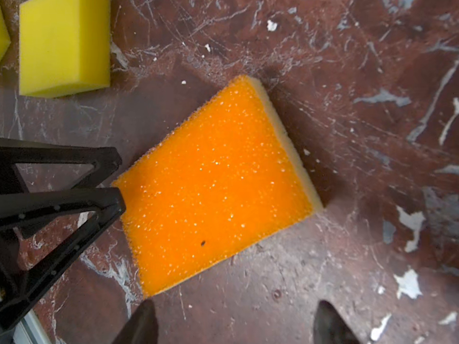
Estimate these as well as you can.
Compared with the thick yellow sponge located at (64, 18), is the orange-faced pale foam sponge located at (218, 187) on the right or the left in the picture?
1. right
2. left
1
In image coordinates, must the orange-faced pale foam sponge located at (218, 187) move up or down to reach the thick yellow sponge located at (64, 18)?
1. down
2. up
2
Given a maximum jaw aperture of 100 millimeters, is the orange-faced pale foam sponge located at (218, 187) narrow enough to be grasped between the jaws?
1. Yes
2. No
1
